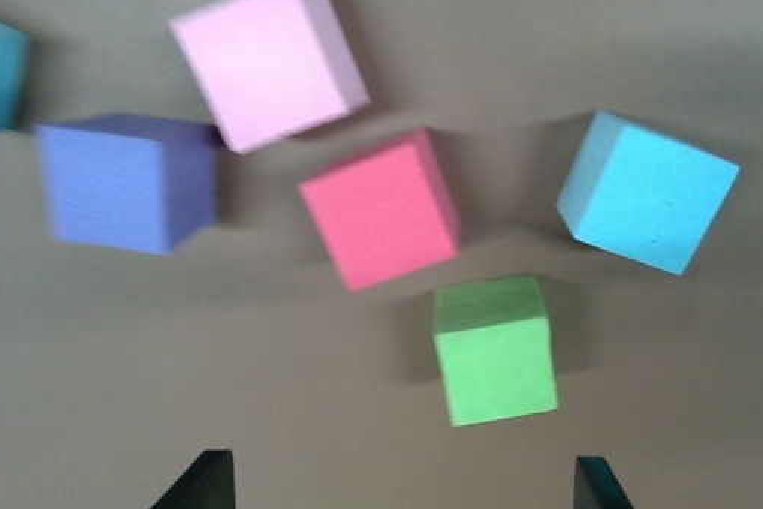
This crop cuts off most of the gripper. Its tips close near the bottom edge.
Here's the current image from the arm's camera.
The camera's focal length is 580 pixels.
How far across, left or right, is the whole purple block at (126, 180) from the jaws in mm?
left: 146

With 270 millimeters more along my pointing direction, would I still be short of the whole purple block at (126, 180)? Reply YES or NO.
NO

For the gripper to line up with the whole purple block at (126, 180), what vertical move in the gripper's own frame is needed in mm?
up: 93

